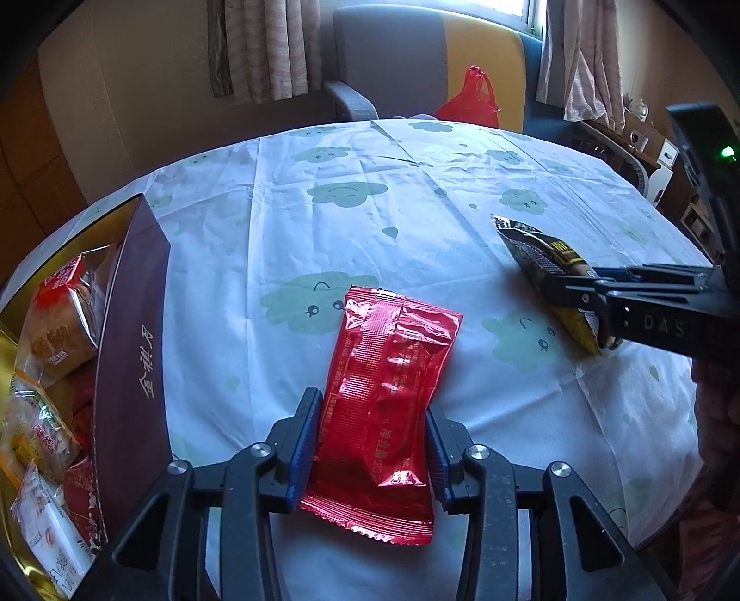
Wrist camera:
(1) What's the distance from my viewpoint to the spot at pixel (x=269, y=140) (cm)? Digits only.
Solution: 31.6
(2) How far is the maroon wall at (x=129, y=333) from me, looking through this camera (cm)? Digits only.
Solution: 10.1
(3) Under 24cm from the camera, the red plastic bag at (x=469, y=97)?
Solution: No
